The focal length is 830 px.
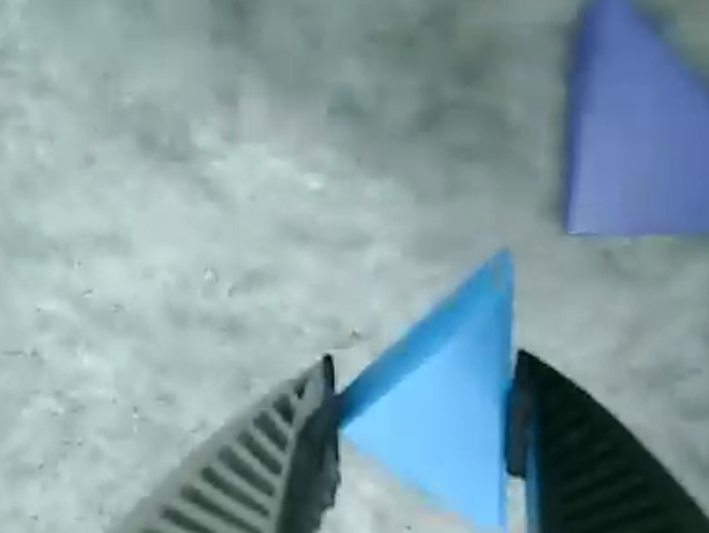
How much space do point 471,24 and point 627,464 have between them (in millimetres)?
77

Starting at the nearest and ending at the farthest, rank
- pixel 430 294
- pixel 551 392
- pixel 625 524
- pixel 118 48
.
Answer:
pixel 625 524
pixel 551 392
pixel 118 48
pixel 430 294

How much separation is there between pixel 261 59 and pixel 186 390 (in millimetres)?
73

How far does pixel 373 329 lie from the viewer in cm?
17.0

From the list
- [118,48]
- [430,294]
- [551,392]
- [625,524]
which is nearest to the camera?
[625,524]

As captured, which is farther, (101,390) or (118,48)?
(101,390)

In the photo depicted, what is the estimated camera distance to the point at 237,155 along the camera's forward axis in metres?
0.151

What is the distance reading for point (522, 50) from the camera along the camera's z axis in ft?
0.462

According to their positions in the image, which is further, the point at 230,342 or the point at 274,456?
the point at 230,342

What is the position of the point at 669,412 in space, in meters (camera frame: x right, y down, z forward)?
(0.071, 0.033, 0.182)

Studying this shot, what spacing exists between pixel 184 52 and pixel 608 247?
8.6cm

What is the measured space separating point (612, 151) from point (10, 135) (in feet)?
0.339

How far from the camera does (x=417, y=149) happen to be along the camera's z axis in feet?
0.493

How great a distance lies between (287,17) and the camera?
0.455ft

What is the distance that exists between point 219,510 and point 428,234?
0.077 meters

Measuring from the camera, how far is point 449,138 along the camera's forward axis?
0.149 m

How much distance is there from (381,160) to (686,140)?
54mm

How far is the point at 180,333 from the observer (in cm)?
17.0

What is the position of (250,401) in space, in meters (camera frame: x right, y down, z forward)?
(-0.022, 0.029, 0.179)

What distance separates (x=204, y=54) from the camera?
142mm

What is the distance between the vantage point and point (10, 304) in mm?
167

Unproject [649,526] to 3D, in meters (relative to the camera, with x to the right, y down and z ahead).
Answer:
(0.033, 0.029, 0.089)

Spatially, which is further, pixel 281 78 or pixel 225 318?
pixel 225 318
